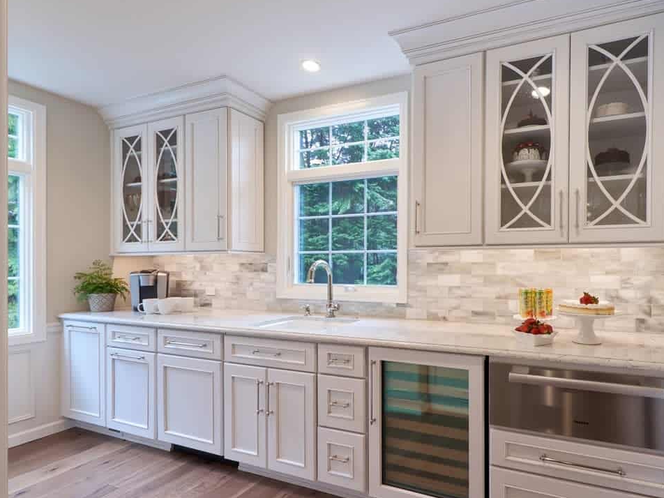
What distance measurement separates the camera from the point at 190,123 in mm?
3399

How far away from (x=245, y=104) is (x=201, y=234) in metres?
1.01

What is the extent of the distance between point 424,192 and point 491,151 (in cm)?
40

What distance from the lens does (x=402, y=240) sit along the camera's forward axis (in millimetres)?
3101

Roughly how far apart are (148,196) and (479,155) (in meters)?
2.50

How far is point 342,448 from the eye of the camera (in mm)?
2423

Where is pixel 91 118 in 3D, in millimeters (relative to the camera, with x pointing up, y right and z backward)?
(1071, -1984, -3745)

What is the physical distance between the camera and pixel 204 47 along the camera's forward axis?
2704 millimetres

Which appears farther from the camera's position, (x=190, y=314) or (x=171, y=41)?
(x=190, y=314)

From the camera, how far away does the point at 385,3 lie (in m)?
2.28

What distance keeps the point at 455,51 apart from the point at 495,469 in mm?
2105

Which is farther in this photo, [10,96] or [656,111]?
[10,96]

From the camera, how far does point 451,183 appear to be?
2.53 m

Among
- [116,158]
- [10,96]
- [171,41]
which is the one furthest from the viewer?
[116,158]

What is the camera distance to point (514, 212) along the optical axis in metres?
2.39

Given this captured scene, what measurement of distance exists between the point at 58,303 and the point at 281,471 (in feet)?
7.27

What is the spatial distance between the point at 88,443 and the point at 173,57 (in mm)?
2704

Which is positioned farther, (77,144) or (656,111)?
(77,144)

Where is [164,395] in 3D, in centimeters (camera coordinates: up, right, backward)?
(-96, -109, -298)

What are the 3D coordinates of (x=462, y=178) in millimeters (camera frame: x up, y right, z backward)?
(380, 700, -2500)

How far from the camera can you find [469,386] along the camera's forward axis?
2137mm

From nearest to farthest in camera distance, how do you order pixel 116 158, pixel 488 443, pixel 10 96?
1. pixel 488 443
2. pixel 10 96
3. pixel 116 158

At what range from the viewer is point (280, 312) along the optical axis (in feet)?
11.5
